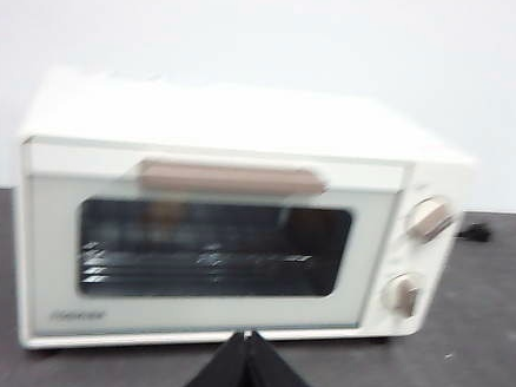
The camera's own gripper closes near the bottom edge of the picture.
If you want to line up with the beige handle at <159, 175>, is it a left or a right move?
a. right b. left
b
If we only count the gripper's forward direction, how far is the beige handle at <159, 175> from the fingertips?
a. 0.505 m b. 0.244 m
b
